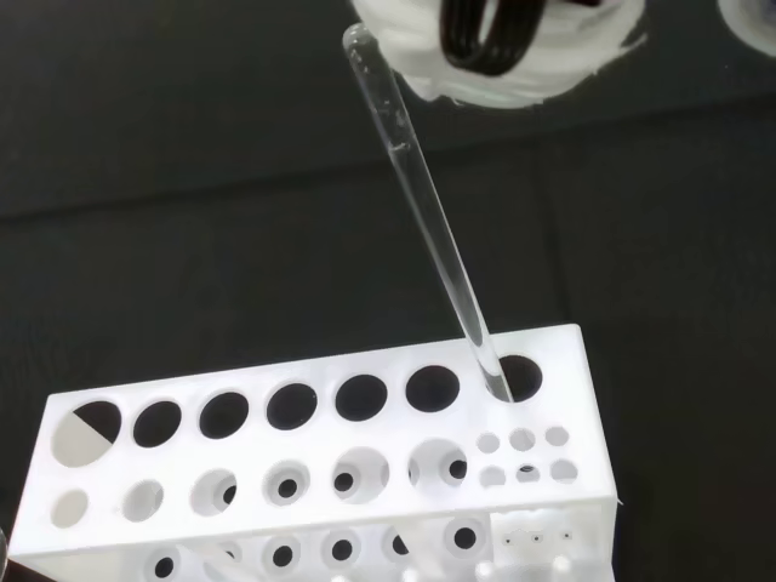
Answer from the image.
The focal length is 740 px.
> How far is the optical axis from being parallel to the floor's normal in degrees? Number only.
38
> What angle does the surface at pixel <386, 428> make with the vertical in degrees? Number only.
89
